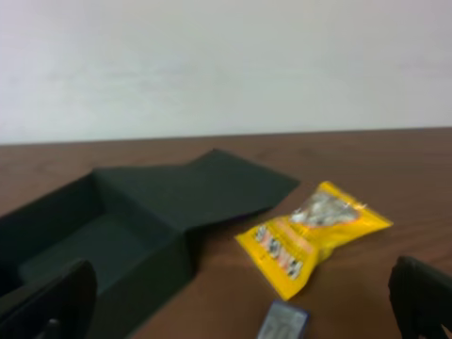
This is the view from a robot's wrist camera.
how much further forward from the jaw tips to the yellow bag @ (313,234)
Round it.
0.21 meters
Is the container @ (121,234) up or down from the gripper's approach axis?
down
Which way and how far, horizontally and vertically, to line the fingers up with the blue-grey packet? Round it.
right 0.04 meters; down 0.18 meters
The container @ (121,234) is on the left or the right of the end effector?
left
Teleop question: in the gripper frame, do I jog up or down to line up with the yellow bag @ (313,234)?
down
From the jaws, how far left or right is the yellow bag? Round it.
right 0.08 meters
